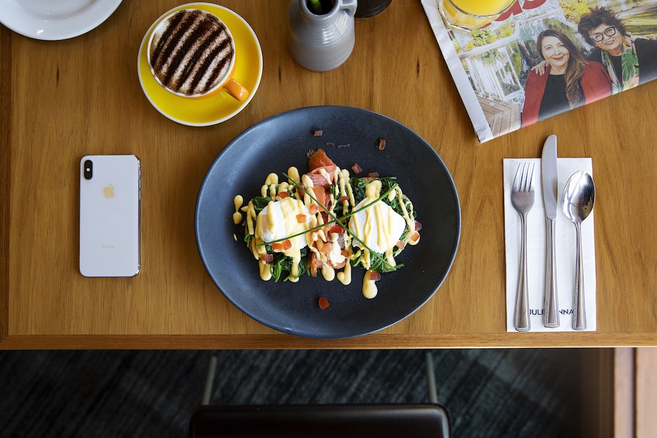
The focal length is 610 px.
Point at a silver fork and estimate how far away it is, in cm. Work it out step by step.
Location: (523, 209)
Endpoints: (521, 331), (523, 163)
Size in the image = sqrt((523 - 521)^2 + (331 - 163)^2) = 168 px
Physical size ≈ 20.0 cm
Distance from the camera = focal length * physical size / size in the image = 610 * 20.0 / 168 = 72.6 cm
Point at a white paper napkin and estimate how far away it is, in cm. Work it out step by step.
Location: (542, 249)
Endpoints: (538, 158), (556, 330)
Size in the image = sqrt((556 - 538)^2 + (330 - 158)^2) = 173 px
Physical size ≈ 20.6 cm
Distance from the camera = focal length * physical size / size in the image = 610 * 20.6 / 173 = 72.6 cm
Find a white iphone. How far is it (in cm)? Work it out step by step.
Location: (110, 215)
Endpoints: (110, 276), (111, 155)
Size in the image = sqrt((111 - 110)^2 + (276 - 155)^2) = 121 px
Physical size ≈ 14.2 cm
Distance from the camera = focal length * physical size / size in the image = 610 * 14.2 / 121 = 71.6 cm
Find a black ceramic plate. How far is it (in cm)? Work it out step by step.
Location: (345, 152)
Endpoints: (195, 220), (459, 220)
Size in the image = 459 - 195 = 264 px
Physical size ≈ 31.0 cm
Distance from the camera = focal length * physical size / size in the image = 610 * 31.0 / 264 = 71.6 cm
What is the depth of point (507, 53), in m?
0.735
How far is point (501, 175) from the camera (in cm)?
73.8
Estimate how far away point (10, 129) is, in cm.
72.9
